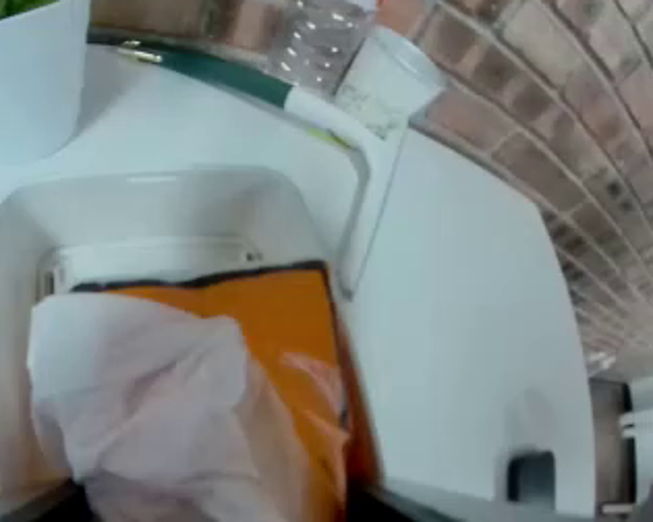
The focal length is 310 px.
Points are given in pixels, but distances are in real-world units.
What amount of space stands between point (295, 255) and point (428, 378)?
117mm

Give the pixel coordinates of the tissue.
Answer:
[150, 448]

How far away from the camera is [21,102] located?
10.4 cm

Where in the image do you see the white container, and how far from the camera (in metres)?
[150, 212], 0.155 metres

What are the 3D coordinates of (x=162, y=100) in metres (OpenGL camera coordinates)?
(-0.107, 0.124, -0.203)

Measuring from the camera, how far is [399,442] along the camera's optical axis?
172 millimetres

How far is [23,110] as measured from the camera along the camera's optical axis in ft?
0.36

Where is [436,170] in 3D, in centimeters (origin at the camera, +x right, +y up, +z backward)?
(11.6, 9.4, -35.1)

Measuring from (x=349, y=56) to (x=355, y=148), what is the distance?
0.230 feet

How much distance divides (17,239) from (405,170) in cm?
31.0

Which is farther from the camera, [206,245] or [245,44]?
[245,44]

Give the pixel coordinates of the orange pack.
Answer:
(316,346)

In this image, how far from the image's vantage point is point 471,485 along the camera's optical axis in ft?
0.63

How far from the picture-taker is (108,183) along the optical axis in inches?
5.90

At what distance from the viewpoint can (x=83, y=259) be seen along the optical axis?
0.12 meters

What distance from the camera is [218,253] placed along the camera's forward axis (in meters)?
0.16

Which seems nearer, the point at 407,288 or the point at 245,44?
the point at 407,288

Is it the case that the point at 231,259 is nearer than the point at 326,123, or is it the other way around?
the point at 231,259

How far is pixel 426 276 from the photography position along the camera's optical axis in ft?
0.82

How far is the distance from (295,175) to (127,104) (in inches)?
5.06
